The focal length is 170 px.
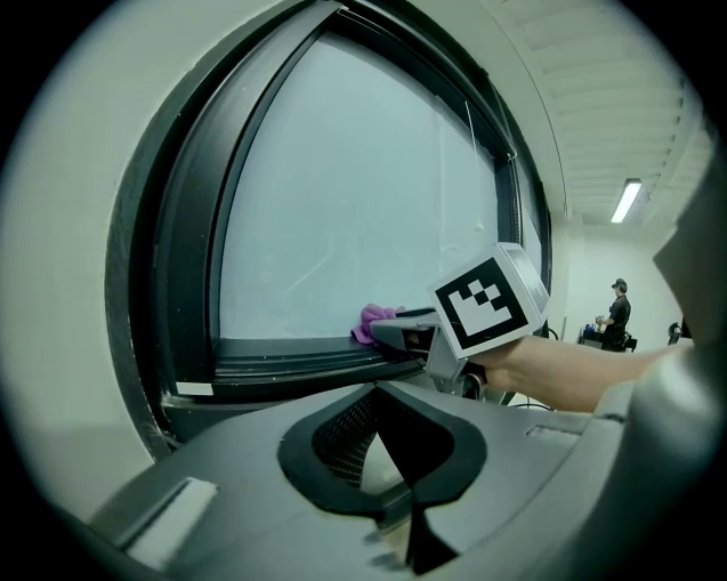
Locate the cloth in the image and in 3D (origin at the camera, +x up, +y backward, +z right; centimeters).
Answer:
(365,325), at (-5.2, -24.9, 0.3)

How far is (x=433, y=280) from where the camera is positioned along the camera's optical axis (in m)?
0.38

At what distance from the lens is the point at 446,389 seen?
151 millimetres

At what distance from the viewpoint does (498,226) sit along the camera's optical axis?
0.56 m

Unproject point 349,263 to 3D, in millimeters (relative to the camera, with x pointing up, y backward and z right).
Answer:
(43, -268, -22)

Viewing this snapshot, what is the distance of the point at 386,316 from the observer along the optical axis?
24.2 cm

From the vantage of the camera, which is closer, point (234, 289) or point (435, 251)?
point (234, 289)

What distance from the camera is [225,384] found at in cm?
12.1

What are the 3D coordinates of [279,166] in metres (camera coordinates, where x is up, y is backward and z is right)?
(0.174, -0.197, -0.119)

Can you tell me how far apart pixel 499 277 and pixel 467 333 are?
45 millimetres

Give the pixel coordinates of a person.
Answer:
(618,312)

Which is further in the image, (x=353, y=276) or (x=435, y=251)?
(x=435, y=251)

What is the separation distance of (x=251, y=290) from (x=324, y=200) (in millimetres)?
164

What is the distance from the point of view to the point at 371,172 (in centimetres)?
27.0

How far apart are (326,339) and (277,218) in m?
0.19

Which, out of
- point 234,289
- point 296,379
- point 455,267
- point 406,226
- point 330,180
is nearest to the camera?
point 296,379

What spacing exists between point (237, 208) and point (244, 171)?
5.3cm

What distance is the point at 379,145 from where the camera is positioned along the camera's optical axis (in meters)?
0.27

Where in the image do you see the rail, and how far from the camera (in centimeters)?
(284,357), 17.8 centimeters

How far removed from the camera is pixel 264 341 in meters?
0.20
